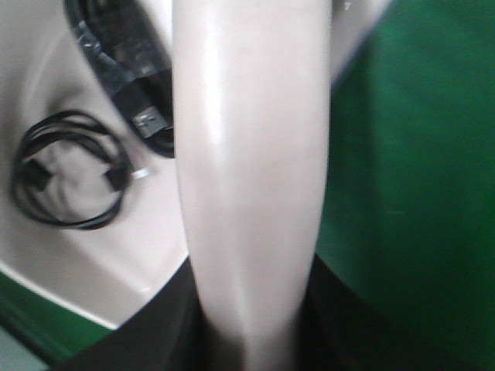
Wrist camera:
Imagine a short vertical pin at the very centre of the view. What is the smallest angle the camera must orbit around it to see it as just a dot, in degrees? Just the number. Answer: 12
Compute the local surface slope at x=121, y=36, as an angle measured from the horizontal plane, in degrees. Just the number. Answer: 3
